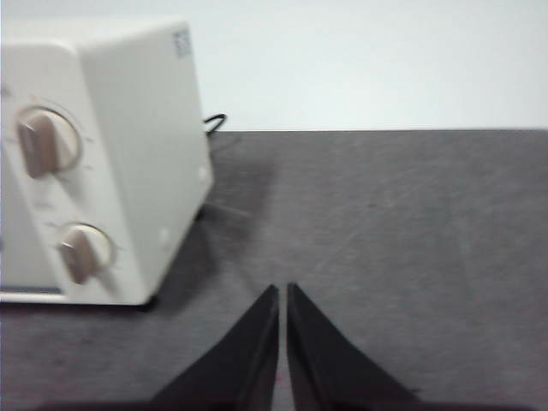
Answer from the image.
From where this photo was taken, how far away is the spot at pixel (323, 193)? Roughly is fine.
I'd say 48 centimeters.

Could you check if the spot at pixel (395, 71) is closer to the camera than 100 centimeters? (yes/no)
yes

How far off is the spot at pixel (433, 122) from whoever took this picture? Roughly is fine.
It's roughly 67 centimeters from the lens.

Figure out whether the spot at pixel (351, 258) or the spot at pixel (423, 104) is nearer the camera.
Should be the spot at pixel (351, 258).

